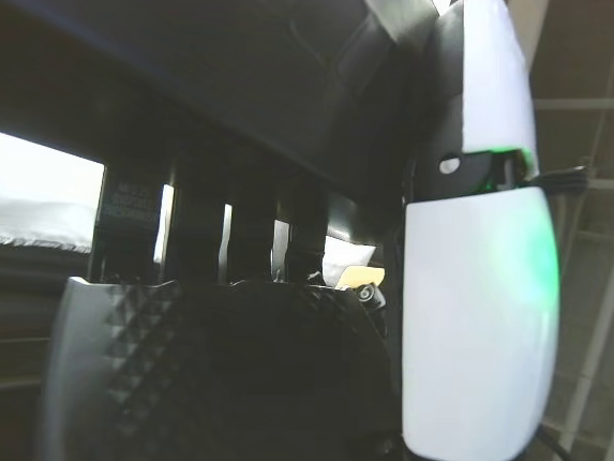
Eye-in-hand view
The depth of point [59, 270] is 36 centimetres.
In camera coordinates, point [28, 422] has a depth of 44 centimetres.
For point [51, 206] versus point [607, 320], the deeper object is point [607, 320].
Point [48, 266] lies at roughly 35 centimetres from the camera.
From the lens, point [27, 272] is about 34 centimetres away.
